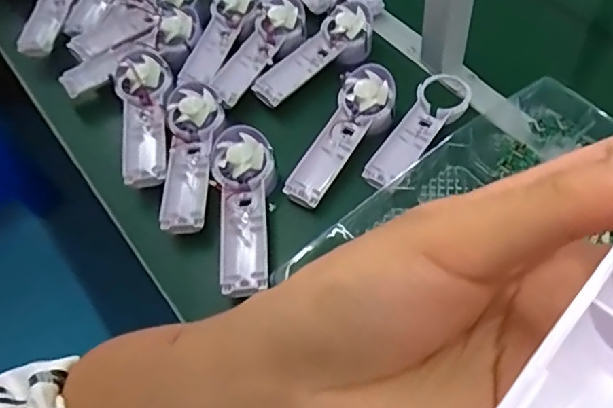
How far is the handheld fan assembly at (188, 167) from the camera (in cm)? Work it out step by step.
Opposite edges: (196, 82), (187, 234)
True span ≈ 16.0 cm
Span in pixels = sqrt((196 - 187)^2 + (234 - 82)^2) = 152 px
Focal length ≈ 540 px
Distance = focal length * true span / span in pixels = 540 * 16.0 / 152 = 56.8 cm
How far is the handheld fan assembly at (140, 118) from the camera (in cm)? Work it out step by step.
Opposite edges: (140, 48), (153, 186)
True span ≈ 15.6 cm
Span in pixels = sqrt((153 - 140)^2 + (186 - 48)^2) = 139 px
Distance = focal length * true span / span in pixels = 540 * 15.6 / 139 = 60.6 cm
